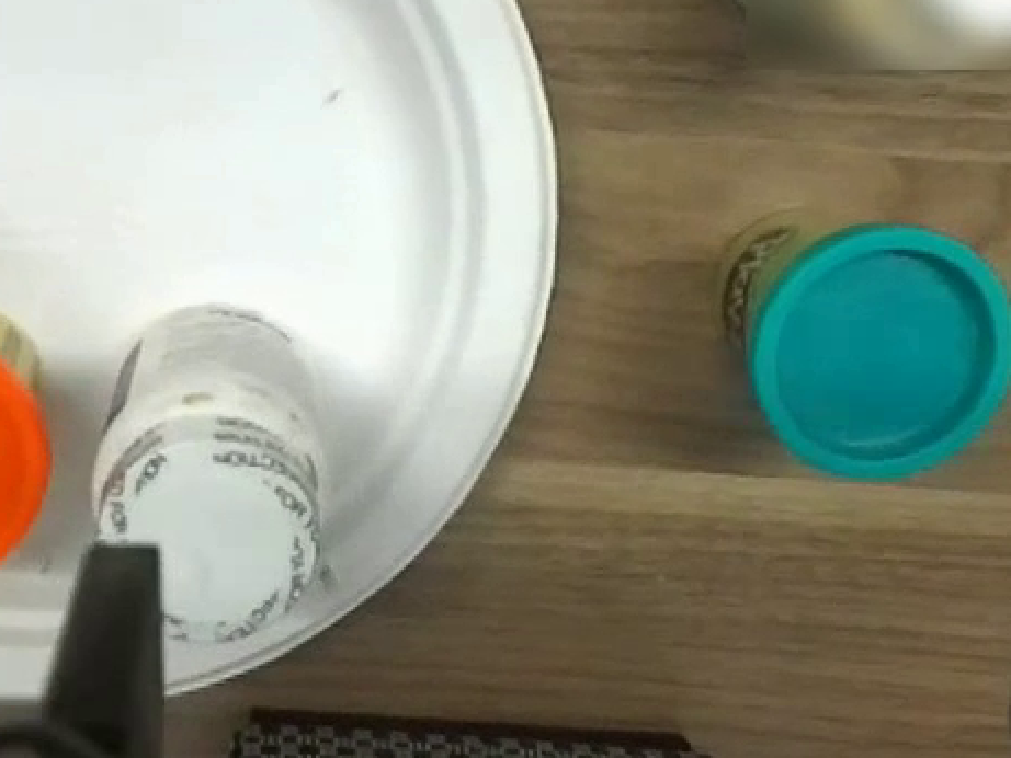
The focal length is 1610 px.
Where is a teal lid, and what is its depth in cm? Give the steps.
Location: (887, 325)
Edges: (882, 226), (882, 476)
Size in the image = 476 − 226 = 250 px
Real size ≈ 5.0 cm
Distance = focal length × real size ÷ size in the image = 1610 × 5.0 ÷ 250 = 32.2 cm
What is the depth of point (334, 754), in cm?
36.3
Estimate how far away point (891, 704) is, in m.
0.394
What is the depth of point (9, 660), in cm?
36.3
